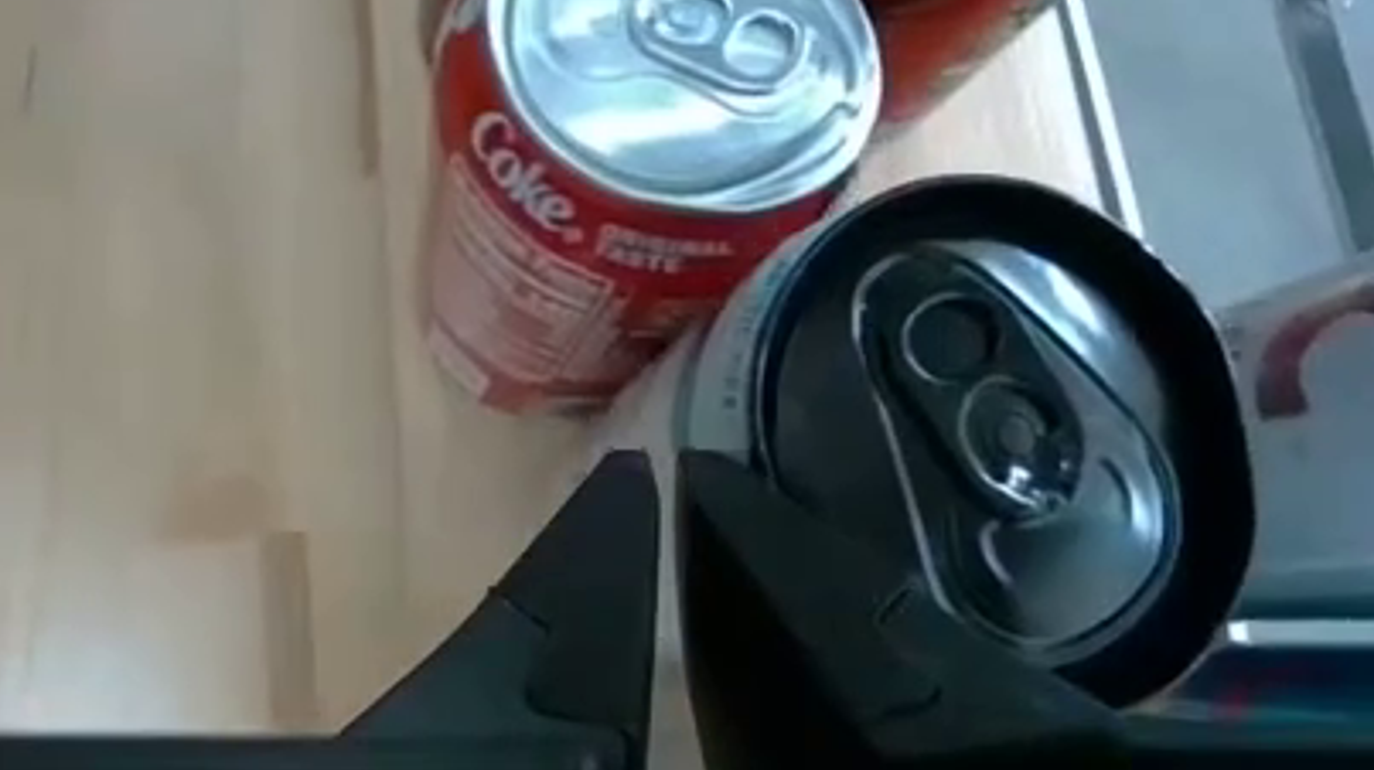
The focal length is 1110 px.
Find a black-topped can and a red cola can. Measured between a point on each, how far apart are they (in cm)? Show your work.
Black-topped can: at (963, 366), depth ≈ 13.1 cm
Red cola can: at (659, 59), depth ≈ 14.7 cm
Offset across the image ≈ 5.3 cm
Depth offset = 14.7 − 13.1 = 1.6 cm
Distance = √(offset across the image² + depth offset²) = √(5.3² + 1.6²) = 5.5 cm
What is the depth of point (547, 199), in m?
0.149
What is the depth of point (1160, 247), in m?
1.377
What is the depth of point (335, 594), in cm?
28.3
